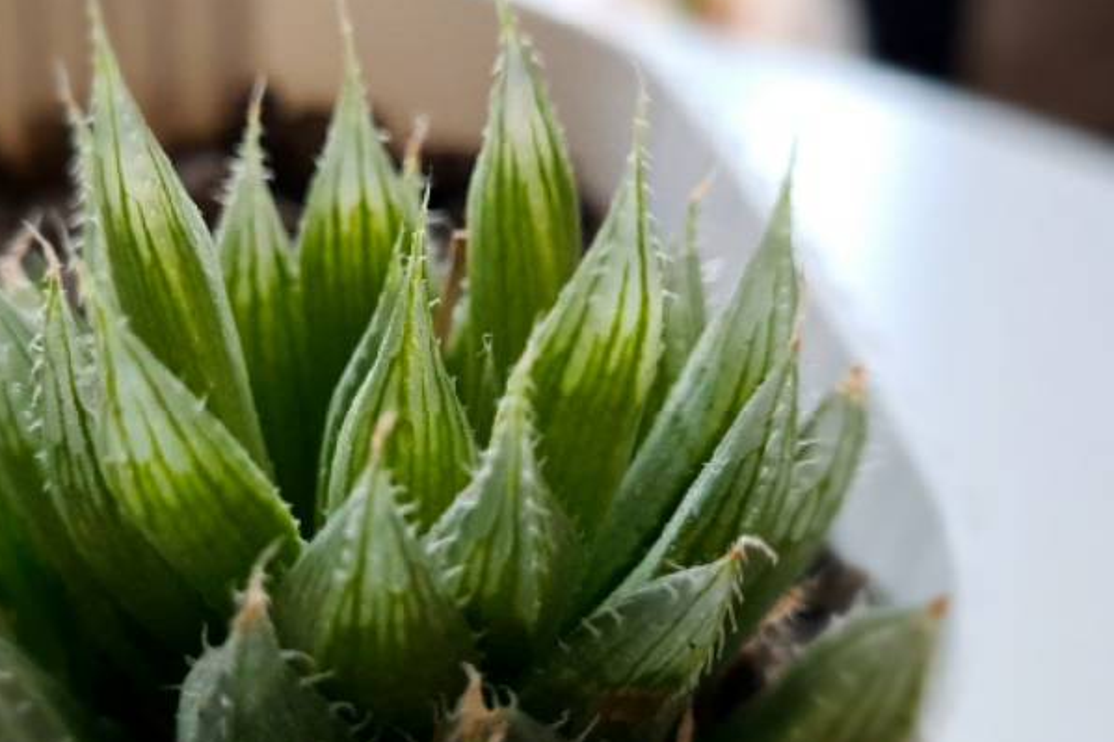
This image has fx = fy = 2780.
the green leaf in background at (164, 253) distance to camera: 5.8 inches
